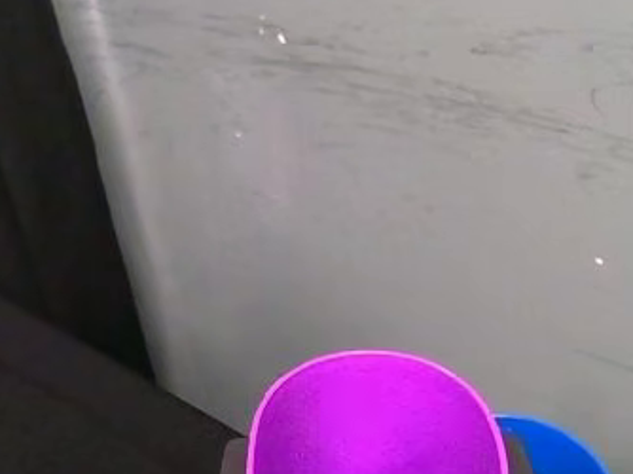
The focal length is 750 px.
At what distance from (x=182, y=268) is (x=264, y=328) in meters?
0.156

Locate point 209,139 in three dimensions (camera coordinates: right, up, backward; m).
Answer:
(-0.122, 0.111, -0.851)

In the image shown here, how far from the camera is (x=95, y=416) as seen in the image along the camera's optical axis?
53.4 centimetres

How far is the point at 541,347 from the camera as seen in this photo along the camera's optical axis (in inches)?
25.49

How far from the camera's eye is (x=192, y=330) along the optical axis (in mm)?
1077

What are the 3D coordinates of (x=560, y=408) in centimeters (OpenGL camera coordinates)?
(21.6, -15.2, -66.1)

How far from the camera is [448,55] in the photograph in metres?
0.586

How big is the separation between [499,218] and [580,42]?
0.165 meters

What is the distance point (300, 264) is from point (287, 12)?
28.1 centimetres

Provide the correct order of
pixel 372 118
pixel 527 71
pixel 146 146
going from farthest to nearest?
pixel 146 146 > pixel 372 118 > pixel 527 71

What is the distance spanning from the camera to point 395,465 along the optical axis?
17.1cm

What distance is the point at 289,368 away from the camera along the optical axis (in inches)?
37.19

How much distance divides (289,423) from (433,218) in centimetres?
52.2

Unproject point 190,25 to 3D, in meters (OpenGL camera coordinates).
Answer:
(-0.133, 0.224, -0.789)

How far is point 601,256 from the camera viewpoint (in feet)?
1.866

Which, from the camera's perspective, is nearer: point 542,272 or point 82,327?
point 542,272

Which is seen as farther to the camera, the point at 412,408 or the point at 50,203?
the point at 50,203

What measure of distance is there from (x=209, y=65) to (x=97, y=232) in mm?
286

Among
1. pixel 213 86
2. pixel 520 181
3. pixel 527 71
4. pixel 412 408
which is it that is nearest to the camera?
pixel 412 408

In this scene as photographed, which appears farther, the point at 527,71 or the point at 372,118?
the point at 372,118

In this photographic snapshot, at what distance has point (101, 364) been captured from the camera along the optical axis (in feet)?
1.927

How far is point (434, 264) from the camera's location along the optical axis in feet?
2.273

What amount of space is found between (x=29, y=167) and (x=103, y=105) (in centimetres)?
15.4
